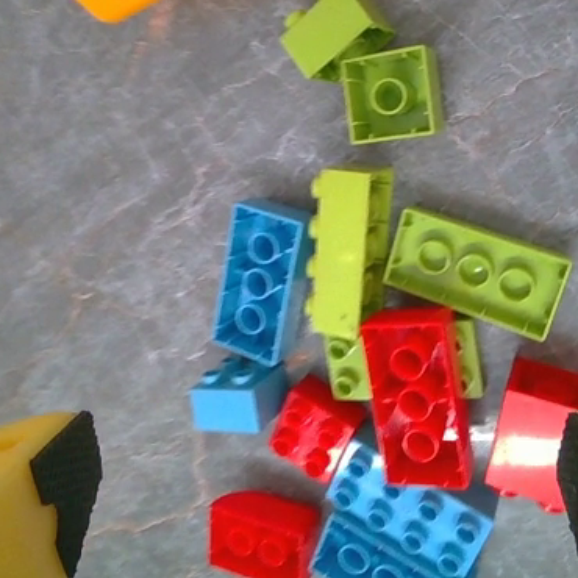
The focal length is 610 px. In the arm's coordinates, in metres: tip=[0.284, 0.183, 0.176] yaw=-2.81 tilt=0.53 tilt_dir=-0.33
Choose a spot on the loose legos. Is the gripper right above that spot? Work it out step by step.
Loose legos: pixel (411, 389)
Spot straight below the gripper: (494, 252)
Gap right in the image ≈ -0.025 m
Gap up in the image ≈ -0.050 m
Image right, in the arm's axes = (cos(yaw), sin(yaw)) = (cos(-2.81), sin(-2.81)) = (-0.946, -0.326)
Image up, in the arm's axes = (-sin(yaw), cos(yaw)) = (0.326, -0.946)
Move = gap right × image right + gap up × image up = -0.025 × (-0.946, -0.326) + (-0.050) × (0.326, -0.946) = (0.007, 0.055) m
Target = tip + move = (0.284, 0.183) + (0.007, 0.055) = (0.291, 0.238) m
Distance to move = √(0.007² + 0.055²) = 0.055 m
Lined up (within 0.02 m)? 0.055 ≥ 0.02, so no
